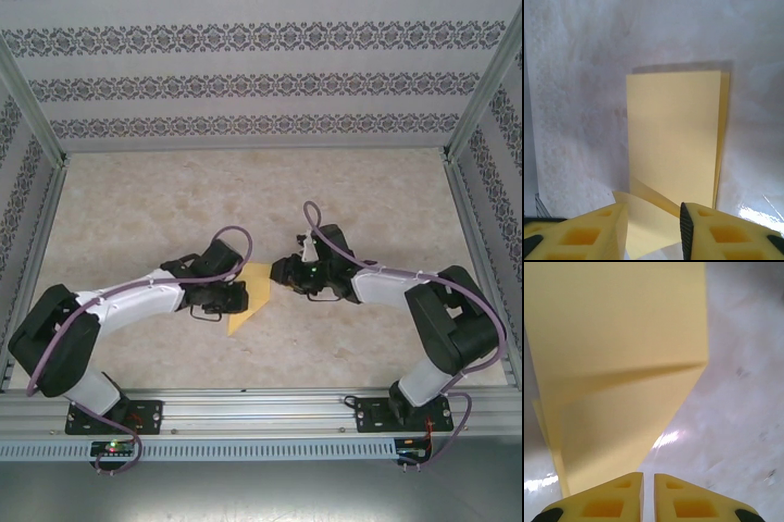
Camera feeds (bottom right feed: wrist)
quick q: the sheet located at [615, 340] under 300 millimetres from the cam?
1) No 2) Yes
2
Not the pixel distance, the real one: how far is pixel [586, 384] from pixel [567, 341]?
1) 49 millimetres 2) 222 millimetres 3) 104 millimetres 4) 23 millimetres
4
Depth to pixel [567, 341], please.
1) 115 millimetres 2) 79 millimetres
1
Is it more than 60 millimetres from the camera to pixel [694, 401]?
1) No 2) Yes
2
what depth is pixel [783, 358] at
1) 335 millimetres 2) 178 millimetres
2
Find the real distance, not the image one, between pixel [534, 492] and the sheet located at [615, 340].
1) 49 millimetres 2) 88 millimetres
2
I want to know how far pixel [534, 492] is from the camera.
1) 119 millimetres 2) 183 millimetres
1
